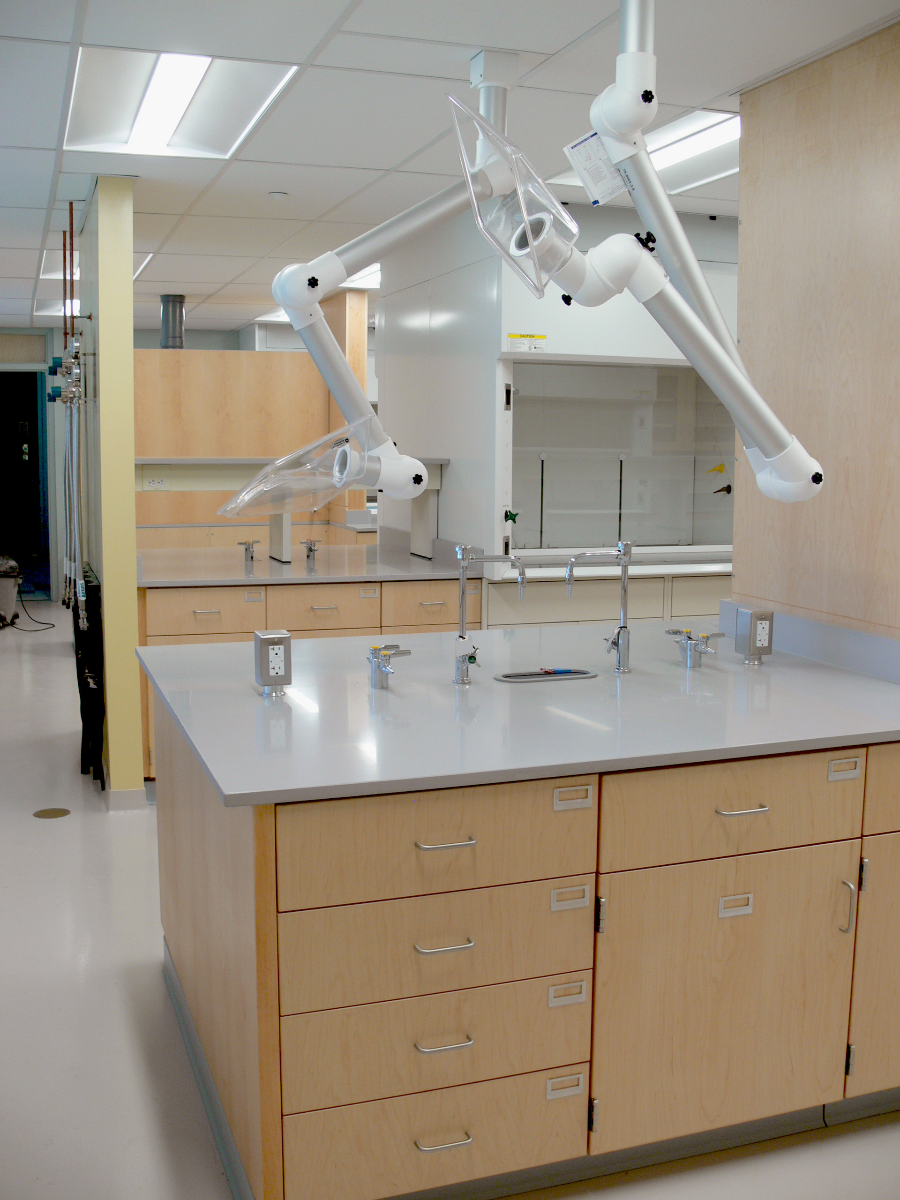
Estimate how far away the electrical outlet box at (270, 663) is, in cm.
260.2
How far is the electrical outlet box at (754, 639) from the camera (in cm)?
302.1
